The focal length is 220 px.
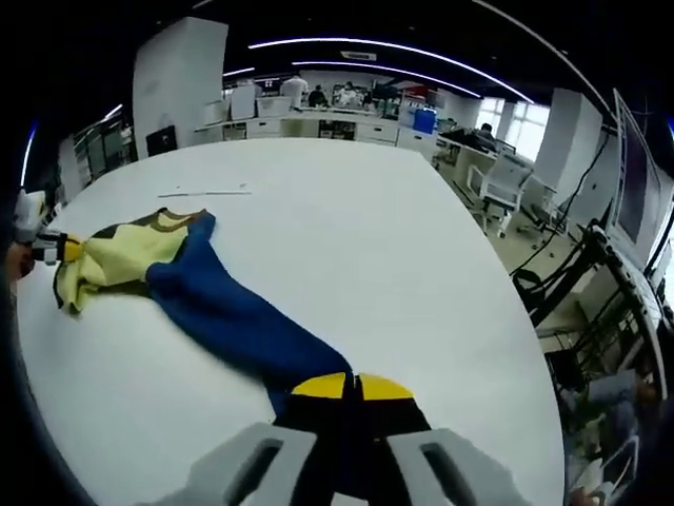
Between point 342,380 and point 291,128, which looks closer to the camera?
point 342,380

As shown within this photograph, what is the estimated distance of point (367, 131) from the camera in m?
1.826

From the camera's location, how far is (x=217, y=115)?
5.487 feet

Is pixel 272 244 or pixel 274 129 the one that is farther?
pixel 274 129

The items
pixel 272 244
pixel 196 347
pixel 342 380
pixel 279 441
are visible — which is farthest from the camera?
pixel 272 244

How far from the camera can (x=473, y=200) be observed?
2334 mm

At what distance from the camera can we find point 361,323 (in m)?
0.206

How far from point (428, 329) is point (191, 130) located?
3.058 meters

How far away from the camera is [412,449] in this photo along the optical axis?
0.049 meters

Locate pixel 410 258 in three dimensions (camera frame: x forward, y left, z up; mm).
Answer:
(285, -83, 15)

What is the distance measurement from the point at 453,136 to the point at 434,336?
2.509 m

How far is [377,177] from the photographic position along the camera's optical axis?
20.03 inches

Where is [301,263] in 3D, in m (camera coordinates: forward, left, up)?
(0.257, 0.054, 0.009)

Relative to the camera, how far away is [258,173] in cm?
47.6

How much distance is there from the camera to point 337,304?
8.65 inches

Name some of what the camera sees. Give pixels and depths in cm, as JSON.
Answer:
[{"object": "blue sleeve", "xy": [231, 322], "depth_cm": 17.6}]

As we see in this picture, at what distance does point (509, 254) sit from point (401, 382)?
2.237 metres

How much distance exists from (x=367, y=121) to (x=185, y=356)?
2324 mm
